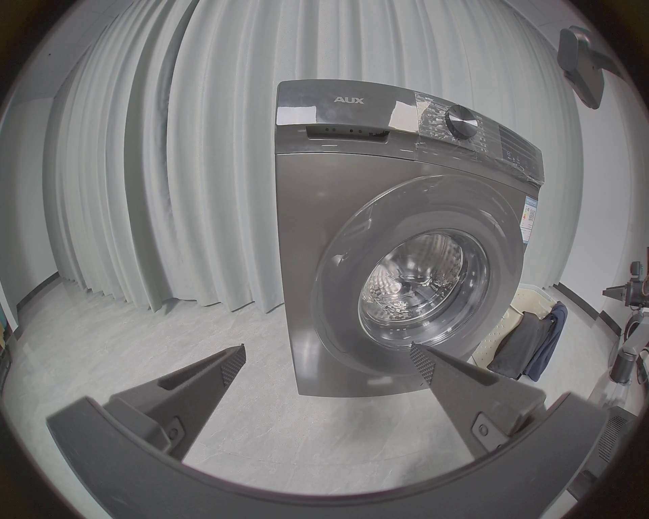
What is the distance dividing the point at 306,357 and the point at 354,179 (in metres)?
0.417

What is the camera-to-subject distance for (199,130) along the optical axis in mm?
608

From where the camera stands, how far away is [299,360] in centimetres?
41.9

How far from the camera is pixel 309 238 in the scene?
0.287m

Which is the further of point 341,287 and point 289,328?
point 289,328

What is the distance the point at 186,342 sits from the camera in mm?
672

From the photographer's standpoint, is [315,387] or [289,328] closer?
[289,328]

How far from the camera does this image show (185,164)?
25.92 inches

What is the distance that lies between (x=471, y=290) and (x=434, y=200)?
0.272 m

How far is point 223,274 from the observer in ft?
2.809

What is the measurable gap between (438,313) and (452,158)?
38.0cm

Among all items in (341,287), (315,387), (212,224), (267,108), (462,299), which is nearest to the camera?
(341,287)

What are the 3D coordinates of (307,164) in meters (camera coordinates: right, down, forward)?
(-0.025, -0.140, 0.239)

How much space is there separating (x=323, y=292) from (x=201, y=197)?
81.4 centimetres

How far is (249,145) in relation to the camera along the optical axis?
25.10 inches

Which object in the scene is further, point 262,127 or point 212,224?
point 212,224

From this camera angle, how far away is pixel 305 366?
42.8 cm

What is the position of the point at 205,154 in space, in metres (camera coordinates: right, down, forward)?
(-0.543, -0.483, 0.638)

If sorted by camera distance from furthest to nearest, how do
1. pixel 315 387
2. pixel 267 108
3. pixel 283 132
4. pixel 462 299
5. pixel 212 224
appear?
pixel 212 224 → pixel 267 108 → pixel 315 387 → pixel 462 299 → pixel 283 132

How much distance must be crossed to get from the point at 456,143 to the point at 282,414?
0.821 m

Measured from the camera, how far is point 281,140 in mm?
225

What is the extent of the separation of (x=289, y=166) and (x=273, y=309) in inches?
34.47

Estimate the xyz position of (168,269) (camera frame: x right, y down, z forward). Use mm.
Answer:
(-915, 60, 823)
